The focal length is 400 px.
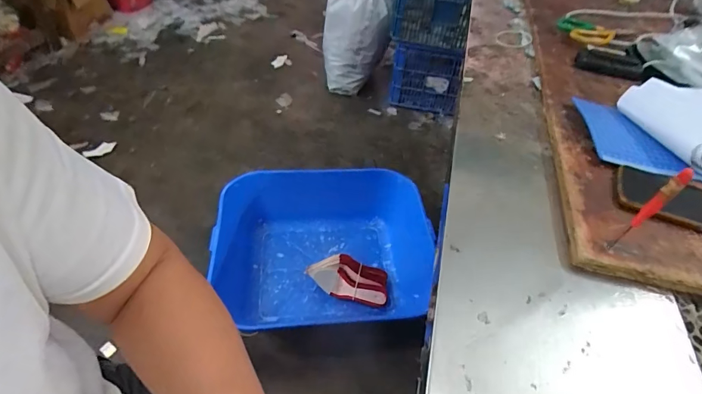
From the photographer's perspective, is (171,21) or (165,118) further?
(171,21)

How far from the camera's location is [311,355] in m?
1.010

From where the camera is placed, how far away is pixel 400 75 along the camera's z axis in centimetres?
180.3

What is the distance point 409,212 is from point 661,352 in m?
0.903

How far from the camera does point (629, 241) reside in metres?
0.418

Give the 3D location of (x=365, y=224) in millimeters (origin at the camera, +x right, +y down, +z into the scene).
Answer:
(48, 92, 1346)

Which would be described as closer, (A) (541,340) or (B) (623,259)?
(A) (541,340)

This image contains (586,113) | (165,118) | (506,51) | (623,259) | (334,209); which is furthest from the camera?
(165,118)

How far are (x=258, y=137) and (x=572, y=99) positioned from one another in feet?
4.333

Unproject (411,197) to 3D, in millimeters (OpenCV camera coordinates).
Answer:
(191, 2, 1251)

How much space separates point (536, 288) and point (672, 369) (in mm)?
127

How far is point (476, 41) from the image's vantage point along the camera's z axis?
773mm

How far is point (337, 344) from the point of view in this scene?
0.995 metres

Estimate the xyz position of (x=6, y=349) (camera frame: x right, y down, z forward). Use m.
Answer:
(-0.150, 0.067, 0.180)

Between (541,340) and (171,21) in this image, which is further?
(171,21)

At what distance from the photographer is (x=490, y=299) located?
1.251ft

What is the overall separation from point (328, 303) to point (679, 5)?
1.155m

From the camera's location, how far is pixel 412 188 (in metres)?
1.245

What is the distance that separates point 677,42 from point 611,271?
20.75 inches

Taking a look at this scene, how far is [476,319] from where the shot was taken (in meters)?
0.370

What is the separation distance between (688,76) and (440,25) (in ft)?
3.430

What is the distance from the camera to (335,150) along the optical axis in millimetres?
1683

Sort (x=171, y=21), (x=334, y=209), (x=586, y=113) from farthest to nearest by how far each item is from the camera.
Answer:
(x=171, y=21), (x=334, y=209), (x=586, y=113)
